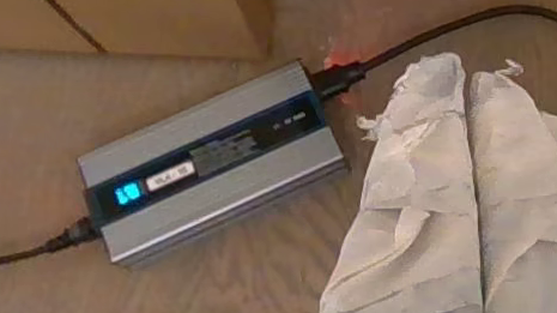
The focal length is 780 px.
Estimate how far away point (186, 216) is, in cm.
67.8
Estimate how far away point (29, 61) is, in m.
0.784
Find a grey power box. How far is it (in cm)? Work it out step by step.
Location: (182, 176)
Edges: (93, 219), (321, 111)
Size in pixels = sqrt((321 - 93)**2 + (219 - 111)**2) = 252 px
Actual size ~ 22.0 cm
Distance from the camera = focal length * actual size / size in pixels = 780 * 22.0 / 252 = 68.1 cm
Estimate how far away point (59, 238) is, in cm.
69.7
